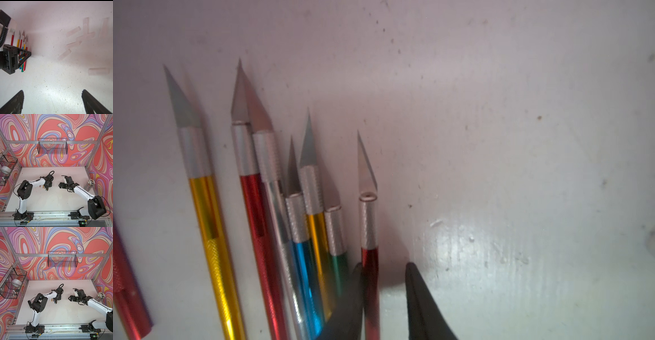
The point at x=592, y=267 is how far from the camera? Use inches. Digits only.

3.9

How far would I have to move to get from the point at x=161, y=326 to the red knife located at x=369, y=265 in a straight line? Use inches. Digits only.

4.5

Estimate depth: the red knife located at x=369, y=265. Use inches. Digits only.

3.6

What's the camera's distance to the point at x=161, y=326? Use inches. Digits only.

3.8

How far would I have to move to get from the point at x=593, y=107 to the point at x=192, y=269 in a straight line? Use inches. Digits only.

8.0

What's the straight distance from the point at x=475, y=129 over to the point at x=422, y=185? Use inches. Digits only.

1.3

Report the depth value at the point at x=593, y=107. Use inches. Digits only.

3.4

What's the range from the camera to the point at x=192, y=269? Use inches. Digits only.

3.7

